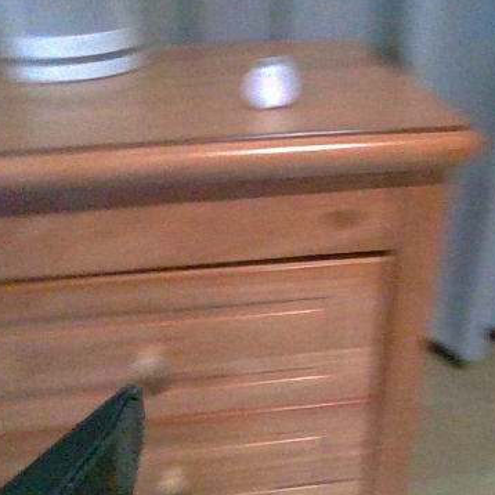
Which direction, left or right, aligns the end effector with the drawer located at x=143, y=339?
It's left for the drawer located at x=143, y=339.
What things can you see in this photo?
A wooden chest of drawers, round knobs, a small round white object, a pale banded object, a dark gripper finger, and part of the floor
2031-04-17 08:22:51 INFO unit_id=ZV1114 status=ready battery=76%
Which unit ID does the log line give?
ZV1114
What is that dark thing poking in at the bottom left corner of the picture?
It looks like a dark finger of the gripper.
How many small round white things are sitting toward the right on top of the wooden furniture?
There is one.
